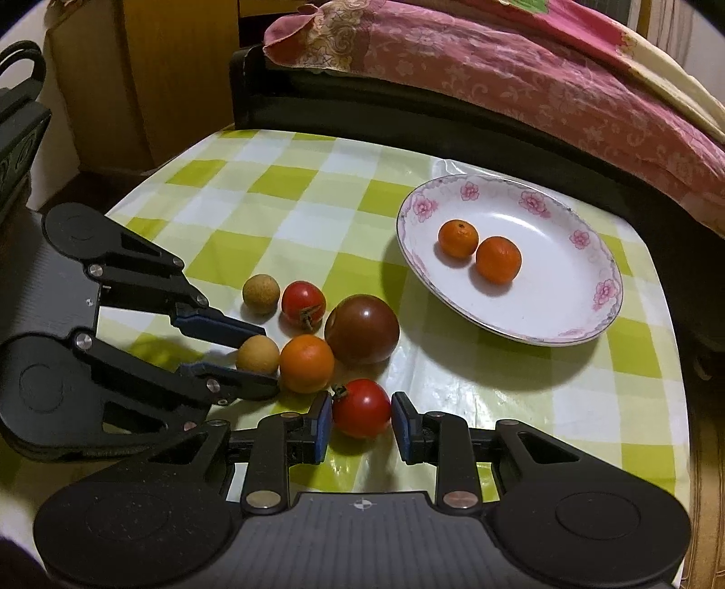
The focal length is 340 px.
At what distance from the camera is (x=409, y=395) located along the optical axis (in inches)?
7.33

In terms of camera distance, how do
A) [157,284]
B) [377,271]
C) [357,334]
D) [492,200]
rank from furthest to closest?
1. [492,200]
2. [377,271]
3. [357,334]
4. [157,284]

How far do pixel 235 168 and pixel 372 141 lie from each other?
0.161 meters

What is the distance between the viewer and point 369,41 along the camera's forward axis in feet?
0.922

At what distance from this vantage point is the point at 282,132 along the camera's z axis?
365 millimetres

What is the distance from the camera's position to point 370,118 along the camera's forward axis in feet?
1.100

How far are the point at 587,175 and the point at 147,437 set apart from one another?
1.387ft

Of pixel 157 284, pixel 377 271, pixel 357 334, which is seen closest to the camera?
pixel 157 284

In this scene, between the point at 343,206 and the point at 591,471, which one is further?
the point at 343,206

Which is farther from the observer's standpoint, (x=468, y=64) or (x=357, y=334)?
(x=468, y=64)

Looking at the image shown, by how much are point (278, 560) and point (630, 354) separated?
272mm

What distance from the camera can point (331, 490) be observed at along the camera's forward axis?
0.501ft

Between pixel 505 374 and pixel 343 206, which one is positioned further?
pixel 343 206

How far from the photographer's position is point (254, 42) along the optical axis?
2.121 ft

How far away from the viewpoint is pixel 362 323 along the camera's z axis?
173 millimetres

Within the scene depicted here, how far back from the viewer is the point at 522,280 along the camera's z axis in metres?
0.233

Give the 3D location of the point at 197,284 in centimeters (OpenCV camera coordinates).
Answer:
(-12.4, -2.5, 22.6)

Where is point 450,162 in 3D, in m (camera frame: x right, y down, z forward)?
(0.091, -0.165, 0.320)

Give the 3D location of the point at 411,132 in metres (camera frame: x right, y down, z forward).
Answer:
(0.052, -0.209, 0.333)

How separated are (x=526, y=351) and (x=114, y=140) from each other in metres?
0.909

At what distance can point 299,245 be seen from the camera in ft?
0.837

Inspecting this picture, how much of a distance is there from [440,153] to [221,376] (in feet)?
1.072

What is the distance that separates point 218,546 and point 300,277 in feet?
0.684
